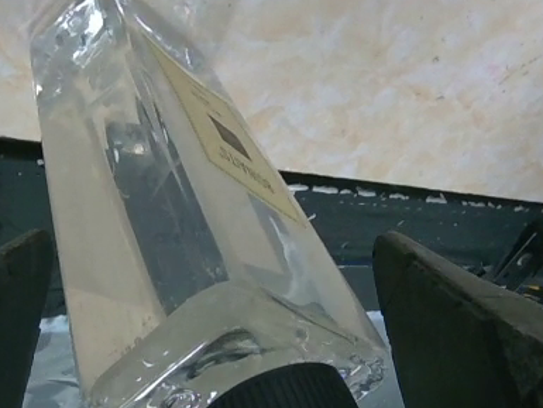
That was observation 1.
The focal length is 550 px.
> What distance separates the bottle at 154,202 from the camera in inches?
5.1 inches
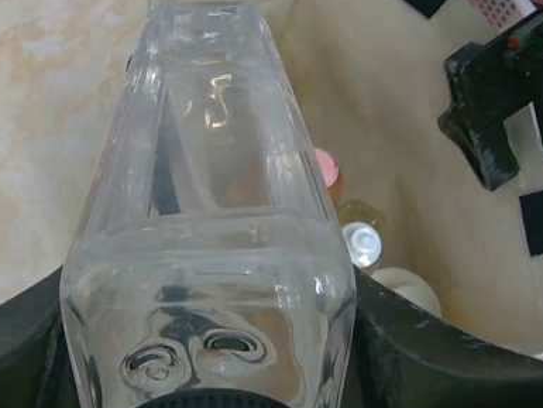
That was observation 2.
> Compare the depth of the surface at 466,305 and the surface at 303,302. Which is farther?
the surface at 466,305
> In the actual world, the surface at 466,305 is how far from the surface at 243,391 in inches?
14.4 inches
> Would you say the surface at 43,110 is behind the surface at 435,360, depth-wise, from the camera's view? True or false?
true
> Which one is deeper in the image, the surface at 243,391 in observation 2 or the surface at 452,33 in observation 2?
the surface at 452,33 in observation 2
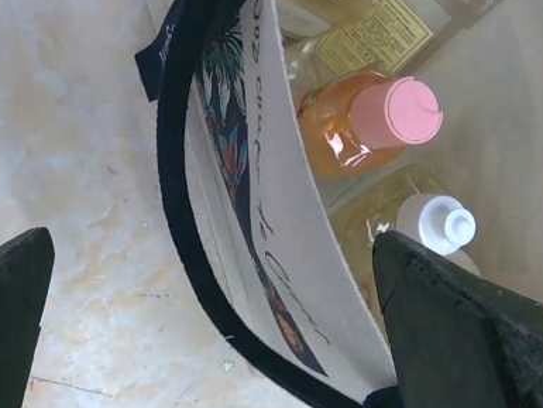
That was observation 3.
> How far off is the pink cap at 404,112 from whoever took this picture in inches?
9.8 inches
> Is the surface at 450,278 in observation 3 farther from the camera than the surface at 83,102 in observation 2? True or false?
false
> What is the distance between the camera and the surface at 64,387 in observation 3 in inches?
15.4 inches
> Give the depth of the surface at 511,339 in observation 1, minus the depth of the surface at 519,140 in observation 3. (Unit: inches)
-10.1 inches
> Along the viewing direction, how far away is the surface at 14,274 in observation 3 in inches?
4.7 inches
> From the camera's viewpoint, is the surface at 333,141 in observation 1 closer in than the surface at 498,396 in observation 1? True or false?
false
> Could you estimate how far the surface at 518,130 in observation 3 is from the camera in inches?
13.5 inches
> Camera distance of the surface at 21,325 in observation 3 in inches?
4.9 inches
